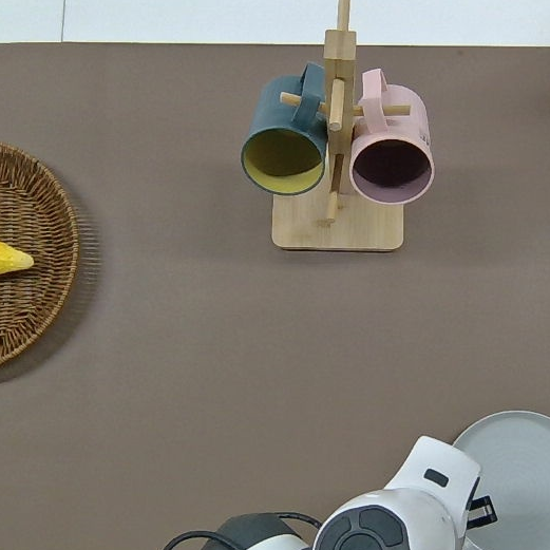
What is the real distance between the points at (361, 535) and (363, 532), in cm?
0.3
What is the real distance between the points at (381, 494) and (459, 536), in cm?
12.3
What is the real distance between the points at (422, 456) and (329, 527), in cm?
16.0
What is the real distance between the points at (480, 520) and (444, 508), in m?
0.138
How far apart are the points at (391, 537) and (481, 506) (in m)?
0.264
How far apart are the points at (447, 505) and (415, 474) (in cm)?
3.9
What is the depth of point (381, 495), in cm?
54.7
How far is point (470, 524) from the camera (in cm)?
72.8
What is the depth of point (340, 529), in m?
0.515
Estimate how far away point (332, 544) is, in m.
0.513
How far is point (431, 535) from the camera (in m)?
0.542
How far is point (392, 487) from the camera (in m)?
0.651
